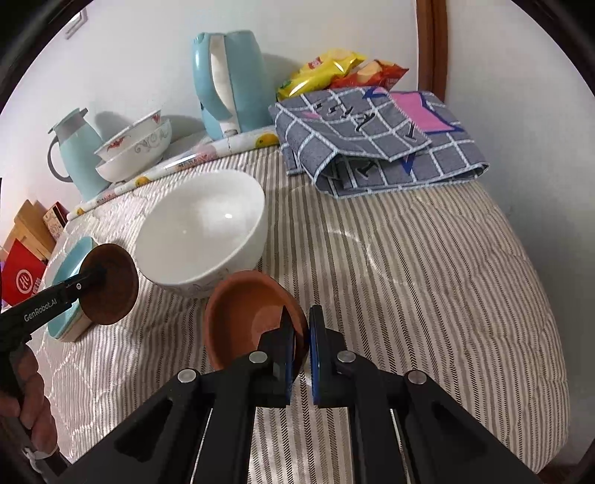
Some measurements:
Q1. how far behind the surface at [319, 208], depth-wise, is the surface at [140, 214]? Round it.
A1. 0.06 m

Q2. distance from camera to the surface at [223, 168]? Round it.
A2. 0.32 m

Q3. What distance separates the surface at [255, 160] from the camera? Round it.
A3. 0.32 m

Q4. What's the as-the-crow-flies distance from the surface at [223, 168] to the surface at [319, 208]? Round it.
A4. 0.18 m

